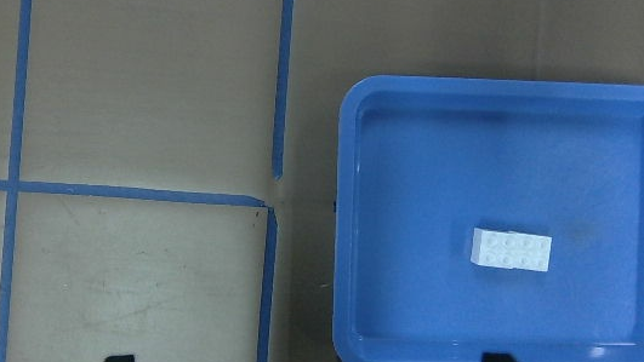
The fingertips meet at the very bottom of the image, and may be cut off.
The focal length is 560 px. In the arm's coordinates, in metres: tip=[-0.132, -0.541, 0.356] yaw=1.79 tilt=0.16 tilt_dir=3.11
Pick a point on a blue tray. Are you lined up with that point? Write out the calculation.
Blue tray: pixel (446, 156)
Where the gripper would land: (269, 235)
Gap right in the picture: about 0.168 m
Gap up in the picture: about 0.071 m
Picture right, in the arm's axes = (cos(yaw), sin(yaw)) = (cos(1.79), sin(1.79)) = (-0.217, 0.976)
Picture up, in the arm's axes = (-sin(yaw), cos(yaw)) = (-0.976, -0.217)
Move = gap right * picture right + gap up * picture up = 0.168 * (-0.217, 0.976) + 0.071 * (-0.976, -0.217) = (-0.106, 0.149) m
Goal = tip + move = (-0.132, -0.541) + (-0.106, 0.149) = (-0.238, -0.392) m
Length of the move = sqrt((-0.106)^2 + 0.149^2) = 0.183 m
Lined up (within 0.02 m)? 0.183 >= 0.02, so no
